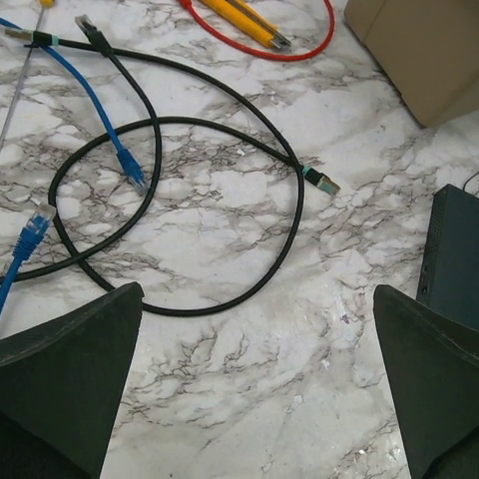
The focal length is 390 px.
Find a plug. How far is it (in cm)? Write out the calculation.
Location: (323, 182)
Edges: (302, 169), (337, 192)
Span in the image = √((337 − 302)² + (192 − 169)²) = 42 px
True span ≈ 4.3 cm
Distance from the camera = focal length × true span ÷ span in the image = 390 × 4.3 ÷ 42 = 39.9 cm
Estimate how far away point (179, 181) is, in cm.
37.3
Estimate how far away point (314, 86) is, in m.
0.468
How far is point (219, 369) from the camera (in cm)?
32.0
